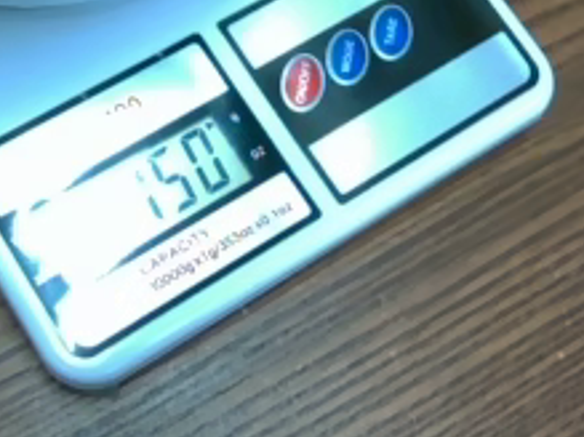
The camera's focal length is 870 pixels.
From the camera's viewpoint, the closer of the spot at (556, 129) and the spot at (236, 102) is the spot at (236, 102).
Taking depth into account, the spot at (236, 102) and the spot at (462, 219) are 6.8 centimetres apart.
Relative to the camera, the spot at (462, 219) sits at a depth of 23.6 centimetres.
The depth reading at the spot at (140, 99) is 20.9 centimetres.
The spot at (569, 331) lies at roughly 22.9 centimetres from the camera.
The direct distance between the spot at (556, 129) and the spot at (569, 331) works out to 5.7 centimetres.
